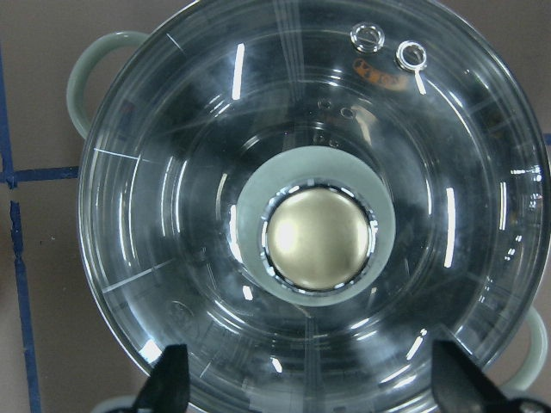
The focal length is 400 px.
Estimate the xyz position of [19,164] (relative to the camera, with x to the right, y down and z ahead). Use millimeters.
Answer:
(-227, -34, 344)

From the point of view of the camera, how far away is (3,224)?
1.142 feet

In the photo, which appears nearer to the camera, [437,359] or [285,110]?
[437,359]

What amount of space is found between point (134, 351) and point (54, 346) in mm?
194

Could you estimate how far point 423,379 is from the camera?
0.221 metres

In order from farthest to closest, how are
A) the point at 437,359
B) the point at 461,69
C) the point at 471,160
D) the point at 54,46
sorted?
the point at 54,46, the point at 471,160, the point at 461,69, the point at 437,359

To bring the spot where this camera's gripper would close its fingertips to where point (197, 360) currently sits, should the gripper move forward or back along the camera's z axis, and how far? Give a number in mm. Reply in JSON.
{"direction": "forward", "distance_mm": 69}

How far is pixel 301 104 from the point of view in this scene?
10.70 inches

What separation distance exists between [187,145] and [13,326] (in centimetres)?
25.4

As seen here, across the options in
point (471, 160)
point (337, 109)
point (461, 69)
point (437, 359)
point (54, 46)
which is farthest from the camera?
point (54, 46)

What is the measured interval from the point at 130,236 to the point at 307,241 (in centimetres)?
12.4

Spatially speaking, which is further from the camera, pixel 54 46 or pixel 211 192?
pixel 54 46

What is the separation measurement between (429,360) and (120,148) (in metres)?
0.208

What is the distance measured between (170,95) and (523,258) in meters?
0.209

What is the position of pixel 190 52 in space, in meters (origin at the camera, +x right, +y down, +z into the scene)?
(-0.047, -0.080, 0.208)

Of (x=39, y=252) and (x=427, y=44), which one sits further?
(x=39, y=252)

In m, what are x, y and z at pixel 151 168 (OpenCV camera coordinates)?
(-0.076, -0.021, 0.232)

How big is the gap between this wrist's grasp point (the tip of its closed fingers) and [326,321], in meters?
0.135

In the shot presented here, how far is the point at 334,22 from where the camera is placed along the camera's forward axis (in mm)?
208

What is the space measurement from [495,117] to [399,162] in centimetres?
7.7

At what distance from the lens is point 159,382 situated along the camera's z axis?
0.118 meters

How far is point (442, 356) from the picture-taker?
0.135 metres

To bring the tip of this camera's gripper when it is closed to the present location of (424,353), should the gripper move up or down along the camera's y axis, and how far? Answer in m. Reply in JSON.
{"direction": "down", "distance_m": 0.028}

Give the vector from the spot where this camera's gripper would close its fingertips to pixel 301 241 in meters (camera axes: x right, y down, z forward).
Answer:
(-0.003, -0.046, -0.014)

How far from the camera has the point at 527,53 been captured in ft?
1.072

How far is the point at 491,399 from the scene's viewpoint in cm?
11.0

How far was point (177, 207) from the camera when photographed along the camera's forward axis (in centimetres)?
26.0
